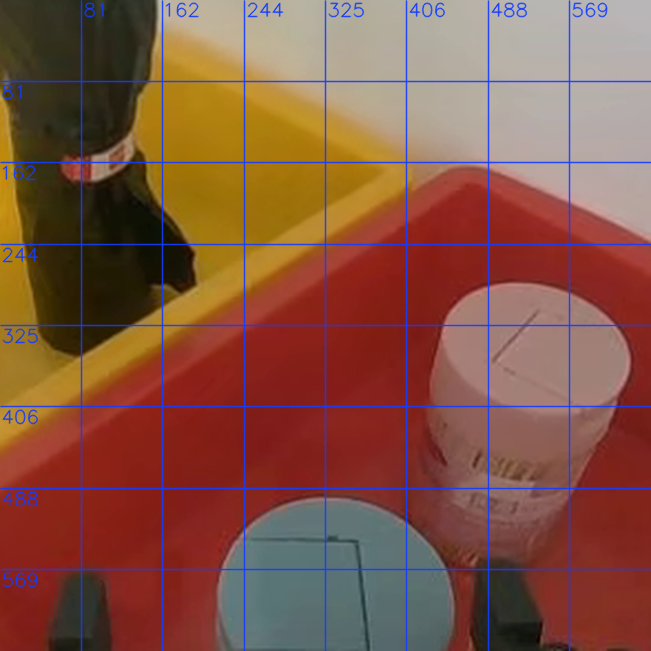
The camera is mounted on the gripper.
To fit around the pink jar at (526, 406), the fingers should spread 4.6 cm.
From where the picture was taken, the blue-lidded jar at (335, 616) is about 17.4 cm away.
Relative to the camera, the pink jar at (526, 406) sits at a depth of 21.8 cm.
